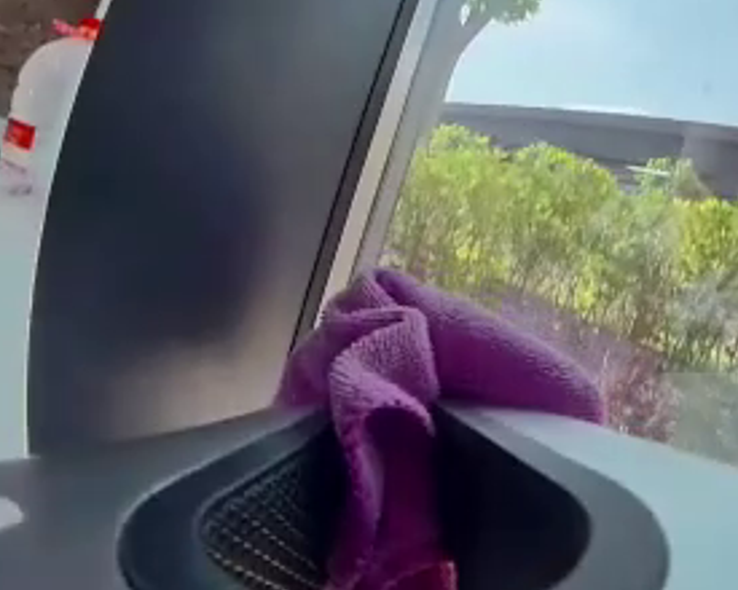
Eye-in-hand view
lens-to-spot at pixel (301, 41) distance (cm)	14.1
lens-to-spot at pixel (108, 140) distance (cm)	12.0
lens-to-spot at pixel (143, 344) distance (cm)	15.8
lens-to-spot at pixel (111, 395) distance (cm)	15.9
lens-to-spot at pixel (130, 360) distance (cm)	15.8
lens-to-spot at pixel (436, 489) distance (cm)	10.3
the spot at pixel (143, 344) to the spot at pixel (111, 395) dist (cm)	2.8
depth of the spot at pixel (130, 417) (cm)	16.7
